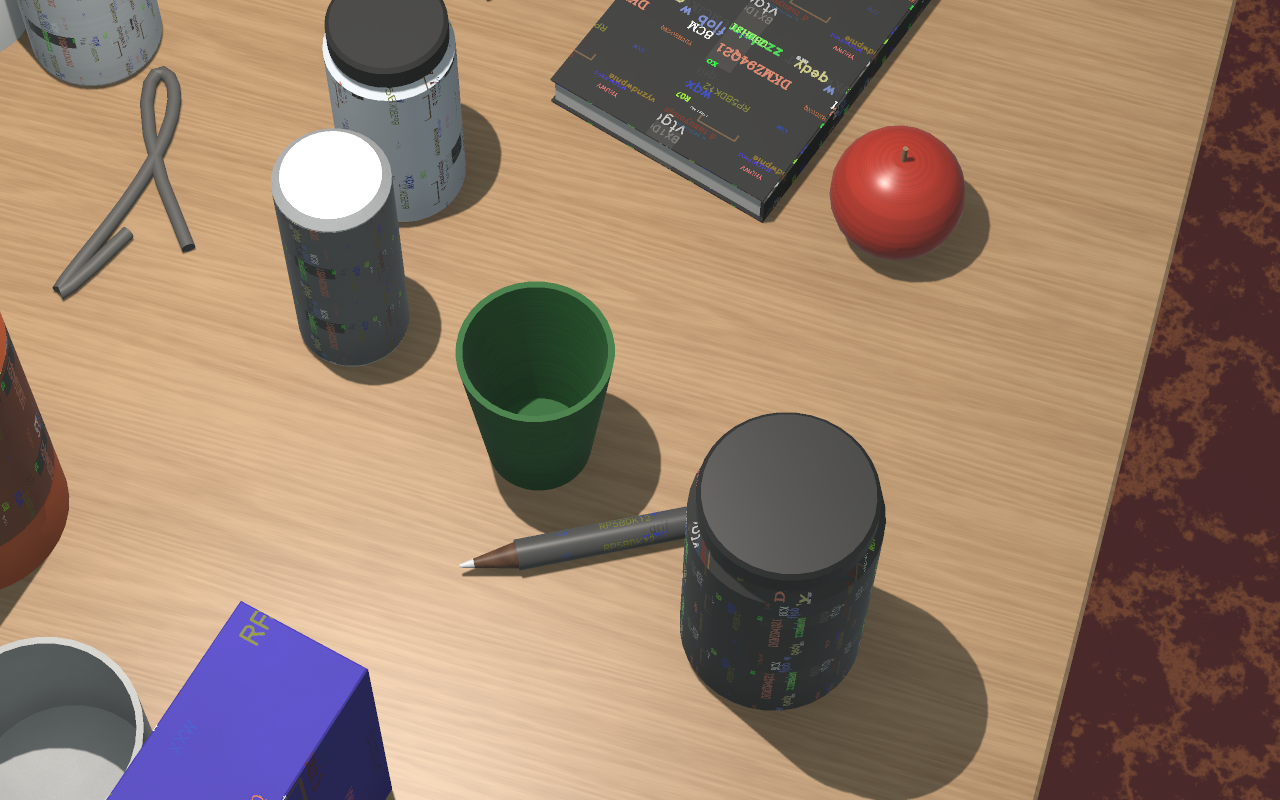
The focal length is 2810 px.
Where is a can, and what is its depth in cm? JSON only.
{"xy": [342, 245], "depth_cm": 123.3}
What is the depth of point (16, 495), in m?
1.228
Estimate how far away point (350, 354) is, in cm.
132.3
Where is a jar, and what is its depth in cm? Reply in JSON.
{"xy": [780, 560], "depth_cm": 113.5}
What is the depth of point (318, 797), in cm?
113.5
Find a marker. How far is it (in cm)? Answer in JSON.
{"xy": [586, 541], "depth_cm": 128.3}
